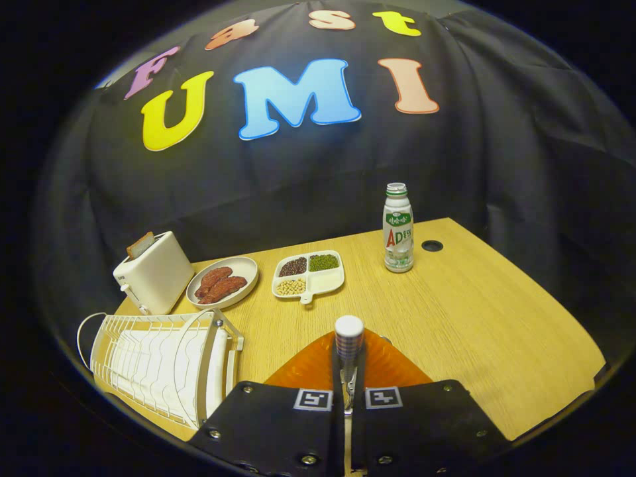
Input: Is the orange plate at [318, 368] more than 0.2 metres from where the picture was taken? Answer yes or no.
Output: no
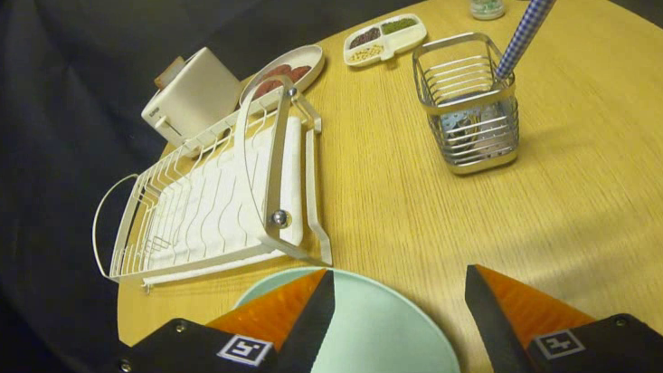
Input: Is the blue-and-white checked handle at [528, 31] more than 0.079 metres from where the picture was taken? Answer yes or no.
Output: yes
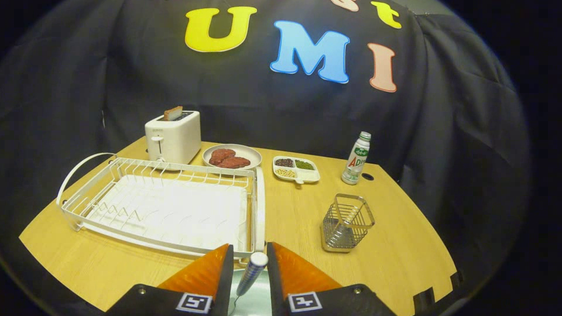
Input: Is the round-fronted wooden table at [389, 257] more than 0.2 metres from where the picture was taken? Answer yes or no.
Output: yes
